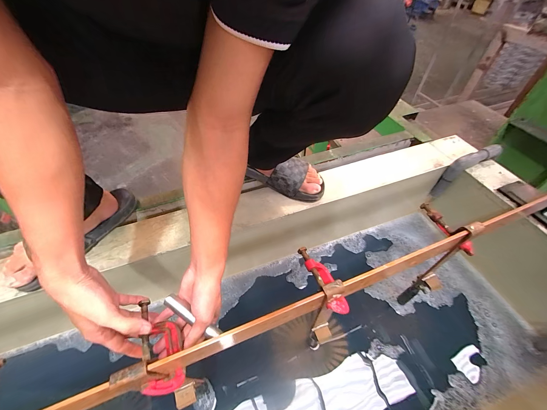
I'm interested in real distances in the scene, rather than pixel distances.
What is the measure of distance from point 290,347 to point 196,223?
0.51 meters

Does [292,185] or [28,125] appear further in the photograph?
[292,185]

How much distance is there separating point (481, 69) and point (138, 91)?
7.855 ft

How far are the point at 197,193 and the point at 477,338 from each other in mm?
778

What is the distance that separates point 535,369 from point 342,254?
0.50 m

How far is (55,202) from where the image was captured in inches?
10.53

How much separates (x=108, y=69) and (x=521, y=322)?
41.88 inches

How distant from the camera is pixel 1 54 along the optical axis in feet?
0.67

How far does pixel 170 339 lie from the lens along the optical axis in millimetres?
358

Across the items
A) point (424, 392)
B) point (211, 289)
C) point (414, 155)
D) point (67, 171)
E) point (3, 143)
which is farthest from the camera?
point (414, 155)

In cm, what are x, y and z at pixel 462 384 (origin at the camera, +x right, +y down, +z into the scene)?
(43.4, 41.2, 53.7)

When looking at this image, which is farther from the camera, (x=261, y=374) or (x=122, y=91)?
(x=261, y=374)

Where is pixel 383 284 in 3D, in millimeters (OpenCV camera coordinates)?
(318, 231, 675)

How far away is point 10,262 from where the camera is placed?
17.78 inches

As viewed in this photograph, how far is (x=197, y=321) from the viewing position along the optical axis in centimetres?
34.9

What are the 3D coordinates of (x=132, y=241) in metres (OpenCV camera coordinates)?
(-0.310, 0.081, 0.514)

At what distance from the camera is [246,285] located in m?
0.68

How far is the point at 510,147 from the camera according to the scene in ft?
3.48

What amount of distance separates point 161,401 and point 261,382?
25.4 centimetres

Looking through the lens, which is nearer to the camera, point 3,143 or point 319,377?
point 3,143

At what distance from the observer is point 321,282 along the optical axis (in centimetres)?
37.9

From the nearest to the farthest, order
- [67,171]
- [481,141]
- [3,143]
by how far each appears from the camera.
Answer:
[3,143] < [67,171] < [481,141]

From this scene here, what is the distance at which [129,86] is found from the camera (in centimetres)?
35.8
